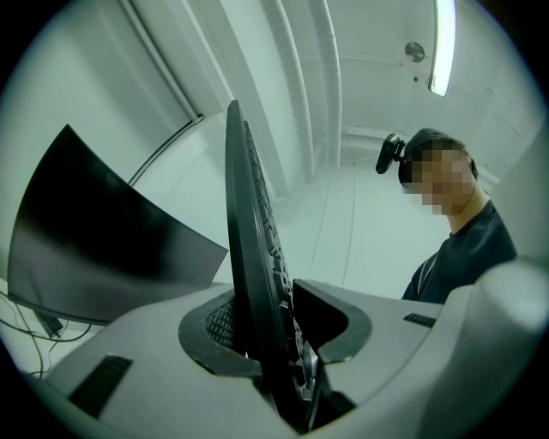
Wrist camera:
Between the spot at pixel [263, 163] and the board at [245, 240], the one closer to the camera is the board at [245, 240].
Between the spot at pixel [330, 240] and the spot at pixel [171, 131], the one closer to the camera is the spot at pixel [171, 131].
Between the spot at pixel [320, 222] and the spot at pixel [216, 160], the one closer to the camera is the spot at pixel [216, 160].
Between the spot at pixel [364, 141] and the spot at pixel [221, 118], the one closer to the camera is the spot at pixel [221, 118].
